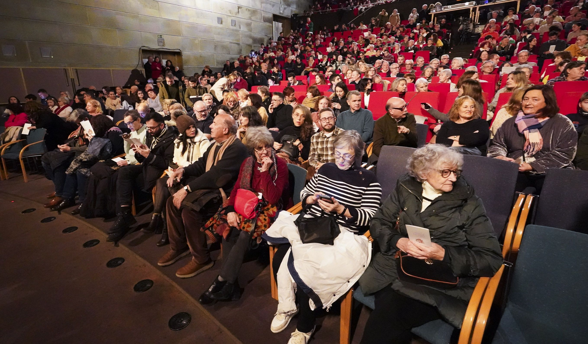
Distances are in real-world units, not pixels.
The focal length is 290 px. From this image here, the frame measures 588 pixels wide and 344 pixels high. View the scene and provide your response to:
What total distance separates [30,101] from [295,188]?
4922 millimetres

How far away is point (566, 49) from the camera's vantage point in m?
5.42

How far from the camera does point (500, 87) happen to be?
513 centimetres

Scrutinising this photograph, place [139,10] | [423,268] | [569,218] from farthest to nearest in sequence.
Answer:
[139,10], [569,218], [423,268]

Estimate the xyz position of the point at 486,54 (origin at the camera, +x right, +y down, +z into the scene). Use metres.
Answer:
(4.19, -2.57, 6.41)

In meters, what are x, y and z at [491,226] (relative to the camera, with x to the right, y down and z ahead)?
(0.92, 0.25, 1.37)

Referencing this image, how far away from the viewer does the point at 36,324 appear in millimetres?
1891

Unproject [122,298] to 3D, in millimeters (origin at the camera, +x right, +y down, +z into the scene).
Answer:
(-1223, 901, 2100)

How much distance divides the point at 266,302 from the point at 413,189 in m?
1.22

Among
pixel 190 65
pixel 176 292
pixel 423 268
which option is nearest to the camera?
pixel 423 268

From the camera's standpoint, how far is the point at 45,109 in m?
4.64

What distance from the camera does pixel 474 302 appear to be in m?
1.17

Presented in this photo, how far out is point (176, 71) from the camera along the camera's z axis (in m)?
10.8

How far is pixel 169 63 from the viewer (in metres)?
10.7

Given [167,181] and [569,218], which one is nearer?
[569,218]

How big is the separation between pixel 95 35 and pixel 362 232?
10.9 metres

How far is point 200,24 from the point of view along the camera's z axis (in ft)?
40.4

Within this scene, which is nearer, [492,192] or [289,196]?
[492,192]

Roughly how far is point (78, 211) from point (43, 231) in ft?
1.43

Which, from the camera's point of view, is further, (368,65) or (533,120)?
(368,65)

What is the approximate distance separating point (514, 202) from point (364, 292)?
145cm

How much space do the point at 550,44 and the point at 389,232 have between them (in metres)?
7.19

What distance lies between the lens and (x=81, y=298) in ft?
6.92
